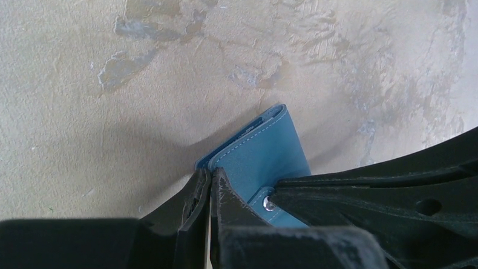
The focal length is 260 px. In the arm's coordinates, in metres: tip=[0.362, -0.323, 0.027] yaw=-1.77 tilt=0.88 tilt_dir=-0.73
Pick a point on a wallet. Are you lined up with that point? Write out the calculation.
Wallet: pixel (259, 157)
Where the gripper would land, going straight down: (199, 167)
Error right in the picture ~ 0.038 m
Error up in the picture ~ 0.005 m
Picture right, in the arm's axes = (cos(yaw), sin(yaw)) = (cos(-1.77), sin(-1.77)) = (-0.198, -0.980)
Picture up, in the arm's axes = (-sin(yaw), cos(yaw)) = (0.980, -0.198)
Move = error right * picture right + error up * picture up = 0.038 * (-0.198, -0.980) + 0.005 * (0.980, -0.198) = (-0.003, -0.038) m
New position = tip + move = (0.362, -0.323) + (-0.003, -0.038) = (0.359, -0.361) m
Length of the move = sqrt((-0.003)**2 + (-0.038)**2) = 0.038 m
Lined up (within 0.02 m)? 0.038 >= 0.02, so no
